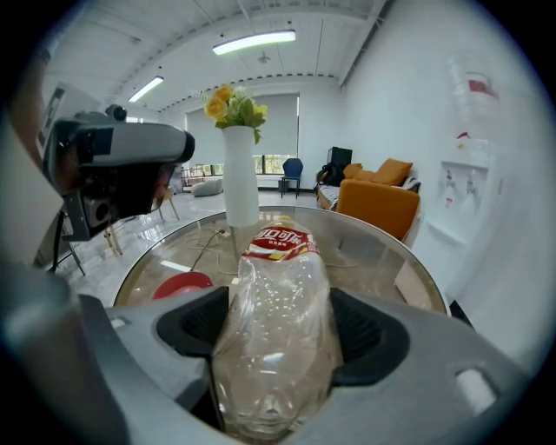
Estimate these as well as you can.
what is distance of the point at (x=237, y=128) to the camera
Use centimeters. 23.9 centimeters.
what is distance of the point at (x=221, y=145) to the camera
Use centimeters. 325.0 centimeters.
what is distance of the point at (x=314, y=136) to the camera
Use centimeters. 280.4 centimeters.
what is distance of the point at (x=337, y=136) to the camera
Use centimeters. 269.9 centimeters.
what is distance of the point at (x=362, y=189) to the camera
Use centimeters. 82.3 centimeters.
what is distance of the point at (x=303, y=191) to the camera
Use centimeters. 342.1 centimeters.
